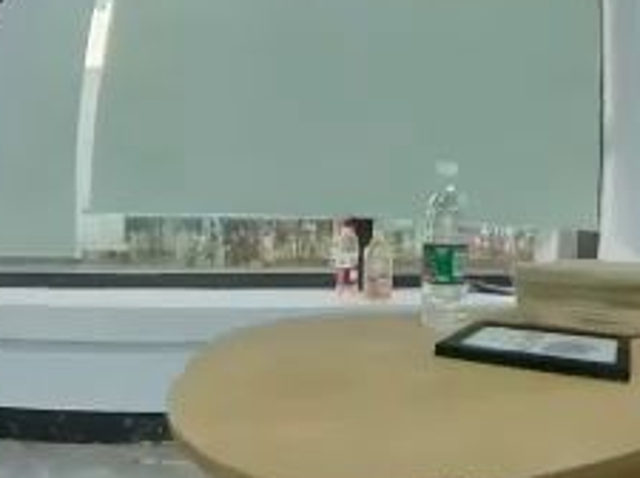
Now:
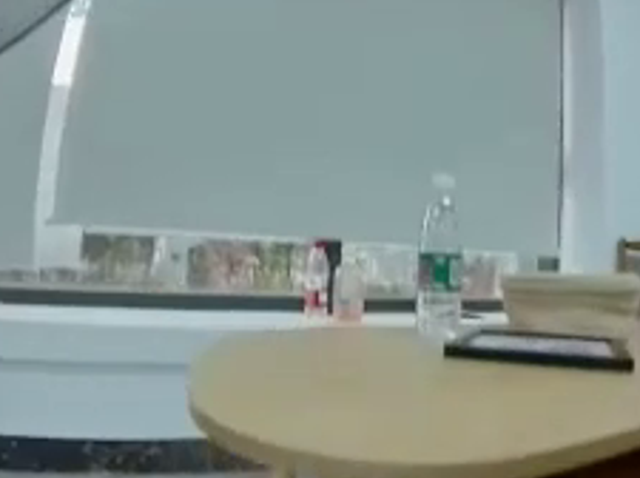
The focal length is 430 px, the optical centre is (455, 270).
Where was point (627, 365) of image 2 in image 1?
[623, 375]
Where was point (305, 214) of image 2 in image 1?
[337, 194]
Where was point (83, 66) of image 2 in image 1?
[112, 52]
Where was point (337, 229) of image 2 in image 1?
[370, 205]
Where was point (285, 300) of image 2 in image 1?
[318, 277]
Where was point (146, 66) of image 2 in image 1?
[173, 53]
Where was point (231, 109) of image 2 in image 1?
[259, 91]
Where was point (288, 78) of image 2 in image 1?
[314, 56]
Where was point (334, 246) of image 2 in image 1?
[365, 223]
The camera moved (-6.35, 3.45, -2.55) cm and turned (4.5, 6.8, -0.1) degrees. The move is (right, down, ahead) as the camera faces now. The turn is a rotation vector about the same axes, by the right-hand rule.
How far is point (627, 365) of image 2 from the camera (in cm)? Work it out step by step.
In image 1: (623, 375)
Lens distortion: too large to triangulate
Estimated depth ~ 44.1 cm
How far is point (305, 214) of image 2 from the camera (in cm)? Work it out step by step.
In image 1: (337, 194)
Lens distortion: small
With the camera's turn undone = (337, 194) rotated by (-4.5, -6.8, 0.1) degrees = (282, 226)
Shift in x = 282 - 305 = -23 px
Pixels from centre = 282 - 455 = -173 px
Depth = (focal length * move right - pixels from centre * move ahead) / shift = (430 * (-6.35) - (-173) * (-2.55)) / (-23) = (-2730.5 - 441.15) / (-23) = -3171.65 / (-23) = 137.9 cm
